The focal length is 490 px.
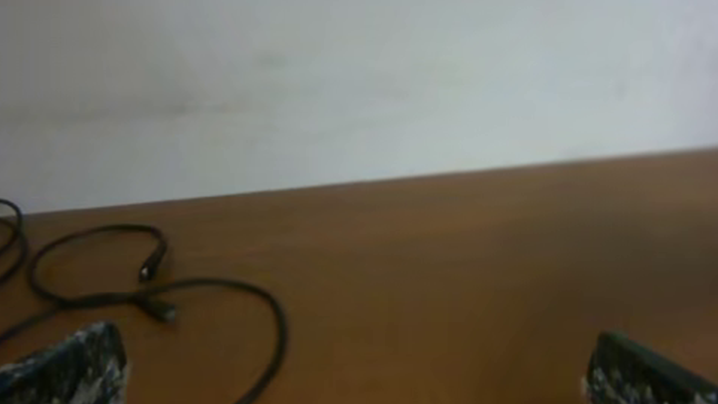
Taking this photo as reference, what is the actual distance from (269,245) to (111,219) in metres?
0.220

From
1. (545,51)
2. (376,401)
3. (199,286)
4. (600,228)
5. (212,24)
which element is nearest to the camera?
(376,401)

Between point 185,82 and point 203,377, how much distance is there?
35.7 cm

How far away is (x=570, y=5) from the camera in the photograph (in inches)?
22.62

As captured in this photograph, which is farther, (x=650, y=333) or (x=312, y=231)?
(x=312, y=231)

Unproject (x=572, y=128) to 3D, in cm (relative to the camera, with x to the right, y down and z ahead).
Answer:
(28.8, -9.9, 64.5)

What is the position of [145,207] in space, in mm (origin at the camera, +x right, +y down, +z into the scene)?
(-272, 7, 621)

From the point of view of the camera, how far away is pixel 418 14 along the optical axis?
0.565 m

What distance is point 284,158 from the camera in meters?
0.628

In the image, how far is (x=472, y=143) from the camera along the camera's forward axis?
0.642 metres

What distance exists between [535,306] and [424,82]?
311 mm

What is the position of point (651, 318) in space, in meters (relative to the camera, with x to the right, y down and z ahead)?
(0.237, 0.094, 0.390)

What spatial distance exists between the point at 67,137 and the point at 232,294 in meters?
0.320

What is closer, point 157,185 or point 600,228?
point 600,228

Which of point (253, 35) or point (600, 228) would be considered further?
point (253, 35)

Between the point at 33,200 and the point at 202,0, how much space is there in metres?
0.338

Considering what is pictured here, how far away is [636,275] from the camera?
17.31 inches

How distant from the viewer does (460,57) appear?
59.1 centimetres

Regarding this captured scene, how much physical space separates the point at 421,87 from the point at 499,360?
35.6 centimetres

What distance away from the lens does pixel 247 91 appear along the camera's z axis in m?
0.587

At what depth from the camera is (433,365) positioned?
0.361 meters

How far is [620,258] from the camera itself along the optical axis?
46.4 cm

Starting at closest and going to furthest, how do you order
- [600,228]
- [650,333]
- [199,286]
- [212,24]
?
[650,333] < [199,286] < [600,228] < [212,24]
